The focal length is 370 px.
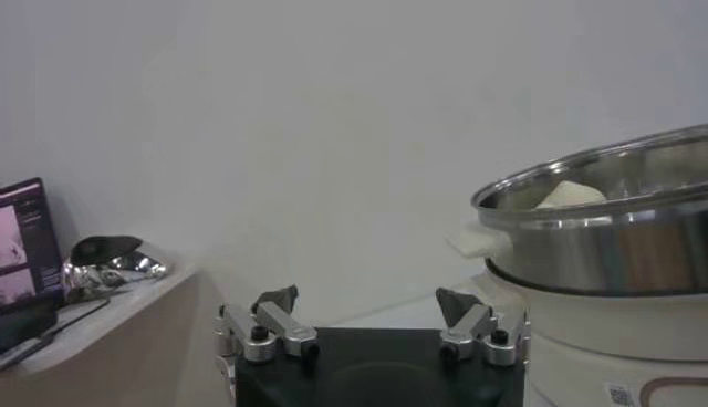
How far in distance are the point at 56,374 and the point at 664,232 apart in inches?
42.90

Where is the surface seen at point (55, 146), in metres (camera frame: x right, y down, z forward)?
(-0.596, -0.116, 0.717)

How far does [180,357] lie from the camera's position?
77.4cm

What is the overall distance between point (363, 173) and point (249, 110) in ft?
0.812

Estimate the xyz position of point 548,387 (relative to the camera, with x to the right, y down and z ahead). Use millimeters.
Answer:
(190, 180, 355)

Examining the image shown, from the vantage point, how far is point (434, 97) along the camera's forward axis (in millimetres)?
676

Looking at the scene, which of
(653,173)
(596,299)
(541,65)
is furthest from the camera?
(541,65)

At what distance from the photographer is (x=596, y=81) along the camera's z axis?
2.169 feet

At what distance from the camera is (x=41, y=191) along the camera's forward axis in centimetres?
70.2

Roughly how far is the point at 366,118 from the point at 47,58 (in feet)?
2.048

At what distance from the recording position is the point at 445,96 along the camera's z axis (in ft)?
2.216

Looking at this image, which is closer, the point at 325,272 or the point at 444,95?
the point at 444,95

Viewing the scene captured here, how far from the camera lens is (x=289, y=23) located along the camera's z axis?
26.23 inches

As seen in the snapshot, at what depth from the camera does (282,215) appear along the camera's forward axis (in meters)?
0.717

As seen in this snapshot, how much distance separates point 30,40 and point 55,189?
0.285 metres

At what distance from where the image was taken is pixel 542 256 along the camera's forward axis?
0.306m

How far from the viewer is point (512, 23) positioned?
65.4 cm

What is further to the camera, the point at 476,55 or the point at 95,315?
the point at 476,55

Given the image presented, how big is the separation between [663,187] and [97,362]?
3.488ft

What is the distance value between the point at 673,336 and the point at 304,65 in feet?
2.082

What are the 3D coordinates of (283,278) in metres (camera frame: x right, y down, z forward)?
(-0.145, 0.148, 0.736)

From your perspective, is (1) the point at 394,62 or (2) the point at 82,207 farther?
(2) the point at 82,207

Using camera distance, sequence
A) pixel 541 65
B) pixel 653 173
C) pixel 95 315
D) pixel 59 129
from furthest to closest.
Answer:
pixel 59 129 > pixel 541 65 > pixel 95 315 > pixel 653 173
